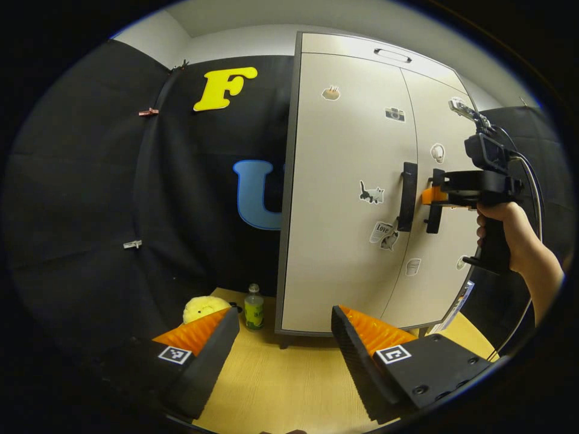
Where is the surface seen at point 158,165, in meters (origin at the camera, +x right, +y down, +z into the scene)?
(-0.600, -0.273, 0.710)

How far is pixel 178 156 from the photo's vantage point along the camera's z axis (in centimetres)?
71.1

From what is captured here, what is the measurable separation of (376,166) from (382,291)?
1.023 ft

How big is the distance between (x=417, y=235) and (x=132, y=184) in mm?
1041

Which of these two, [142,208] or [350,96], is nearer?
[350,96]

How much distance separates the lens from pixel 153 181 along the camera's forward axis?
2.330 feet

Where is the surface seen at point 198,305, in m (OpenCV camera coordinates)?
(-0.295, 0.328, 0.514)

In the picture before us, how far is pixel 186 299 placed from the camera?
87.2 cm

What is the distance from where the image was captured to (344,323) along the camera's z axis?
0.114m

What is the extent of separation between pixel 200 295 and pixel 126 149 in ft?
2.990

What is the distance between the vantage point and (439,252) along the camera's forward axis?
1.121 feet

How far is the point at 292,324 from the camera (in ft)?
1.392

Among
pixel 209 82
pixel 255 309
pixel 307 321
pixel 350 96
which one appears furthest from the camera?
pixel 209 82

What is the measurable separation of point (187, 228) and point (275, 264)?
44.3 centimetres

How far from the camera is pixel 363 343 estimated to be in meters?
0.084

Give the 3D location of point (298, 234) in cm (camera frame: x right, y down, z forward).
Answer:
(1.9, 4.0, 38.1)

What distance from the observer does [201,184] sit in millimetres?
755

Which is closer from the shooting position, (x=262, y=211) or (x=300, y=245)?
(x=300, y=245)

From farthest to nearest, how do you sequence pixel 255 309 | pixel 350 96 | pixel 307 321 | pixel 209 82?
1. pixel 209 82
2. pixel 255 309
3. pixel 307 321
4. pixel 350 96

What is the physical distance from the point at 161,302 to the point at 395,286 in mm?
1074

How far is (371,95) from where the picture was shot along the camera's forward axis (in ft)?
1.020

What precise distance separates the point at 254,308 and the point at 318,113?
0.623 m

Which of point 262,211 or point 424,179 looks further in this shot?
point 262,211
